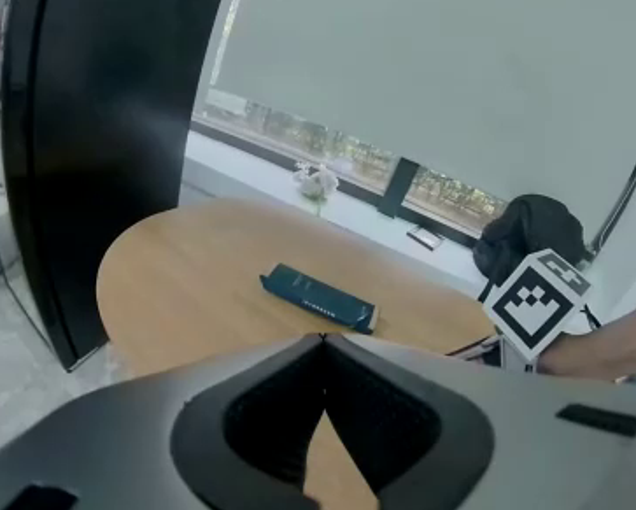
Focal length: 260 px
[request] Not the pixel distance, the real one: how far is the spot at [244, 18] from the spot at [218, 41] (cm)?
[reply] 14.1 cm
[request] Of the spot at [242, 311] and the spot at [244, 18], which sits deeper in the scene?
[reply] the spot at [244, 18]
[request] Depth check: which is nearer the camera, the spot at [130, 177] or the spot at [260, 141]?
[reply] the spot at [130, 177]
